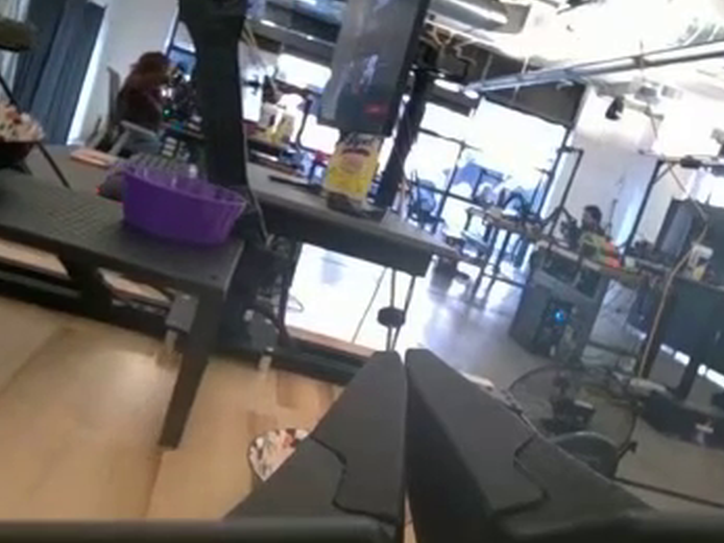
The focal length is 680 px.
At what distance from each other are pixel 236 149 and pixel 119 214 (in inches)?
5.93

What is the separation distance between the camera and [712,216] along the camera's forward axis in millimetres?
4134

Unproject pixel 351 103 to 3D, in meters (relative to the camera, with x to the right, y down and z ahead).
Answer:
(-0.021, -0.313, 1.268)

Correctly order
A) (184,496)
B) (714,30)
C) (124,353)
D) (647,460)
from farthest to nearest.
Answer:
1. (714,30)
2. (647,460)
3. (124,353)
4. (184,496)

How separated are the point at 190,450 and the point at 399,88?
0.699 meters

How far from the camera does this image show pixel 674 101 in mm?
4519

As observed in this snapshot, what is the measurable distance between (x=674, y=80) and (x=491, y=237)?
1.591 meters

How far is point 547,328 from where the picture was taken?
158.16 inches

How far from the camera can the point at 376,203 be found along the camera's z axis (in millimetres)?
1521

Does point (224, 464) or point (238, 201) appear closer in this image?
point (224, 464)

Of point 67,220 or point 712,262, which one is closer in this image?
point 67,220

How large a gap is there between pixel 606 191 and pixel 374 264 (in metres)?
3.652

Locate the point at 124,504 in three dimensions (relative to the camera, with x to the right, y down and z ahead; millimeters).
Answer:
(-155, 151, 438)

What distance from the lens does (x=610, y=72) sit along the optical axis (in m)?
4.532

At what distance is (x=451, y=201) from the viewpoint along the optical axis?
4.523 meters

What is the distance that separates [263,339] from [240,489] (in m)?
0.271

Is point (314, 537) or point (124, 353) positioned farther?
point (124, 353)

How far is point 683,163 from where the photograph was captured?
14.568ft

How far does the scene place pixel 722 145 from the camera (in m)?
4.424

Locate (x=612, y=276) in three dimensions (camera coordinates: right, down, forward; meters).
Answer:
(1.443, 0.029, 3.985)

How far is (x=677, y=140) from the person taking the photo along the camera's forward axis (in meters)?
4.481

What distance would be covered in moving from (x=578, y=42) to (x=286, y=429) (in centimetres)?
452.9

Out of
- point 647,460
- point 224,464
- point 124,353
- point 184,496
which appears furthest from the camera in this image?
point 647,460
